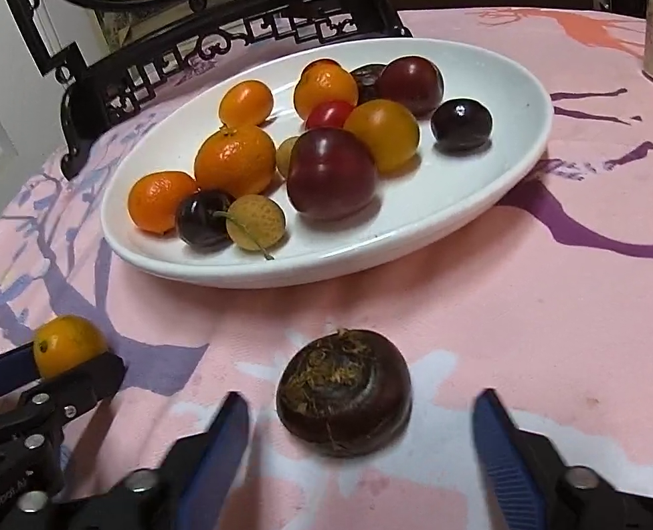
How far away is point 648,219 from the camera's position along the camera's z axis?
0.143m

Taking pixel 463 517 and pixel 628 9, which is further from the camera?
pixel 628 9

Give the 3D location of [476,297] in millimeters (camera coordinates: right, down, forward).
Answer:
(55, 12, 145)

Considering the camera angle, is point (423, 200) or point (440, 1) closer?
point (423, 200)

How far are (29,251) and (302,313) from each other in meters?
0.293

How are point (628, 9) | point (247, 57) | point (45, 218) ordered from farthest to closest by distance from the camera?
point (628, 9) > point (247, 57) > point (45, 218)

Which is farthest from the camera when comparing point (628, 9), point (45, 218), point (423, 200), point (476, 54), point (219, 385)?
point (628, 9)

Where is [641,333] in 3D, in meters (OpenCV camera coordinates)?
(0.110, 0.023, 0.112)

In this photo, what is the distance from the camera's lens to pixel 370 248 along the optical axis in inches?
4.94

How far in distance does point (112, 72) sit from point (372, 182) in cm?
39.6

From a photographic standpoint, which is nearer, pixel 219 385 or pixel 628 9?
pixel 219 385

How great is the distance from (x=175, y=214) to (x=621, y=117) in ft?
0.873

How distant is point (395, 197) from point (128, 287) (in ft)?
0.483

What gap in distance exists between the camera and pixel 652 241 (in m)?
0.135

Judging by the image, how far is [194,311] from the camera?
0.180 m

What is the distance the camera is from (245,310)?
17.0 cm

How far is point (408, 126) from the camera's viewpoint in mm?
181

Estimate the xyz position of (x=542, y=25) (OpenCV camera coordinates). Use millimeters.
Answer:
(229, -272, 353)

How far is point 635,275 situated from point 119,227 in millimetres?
236

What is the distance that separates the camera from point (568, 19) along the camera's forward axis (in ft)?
1.189

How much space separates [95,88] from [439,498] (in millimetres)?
510

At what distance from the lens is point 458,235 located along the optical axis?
168mm

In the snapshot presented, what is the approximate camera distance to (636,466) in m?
0.084
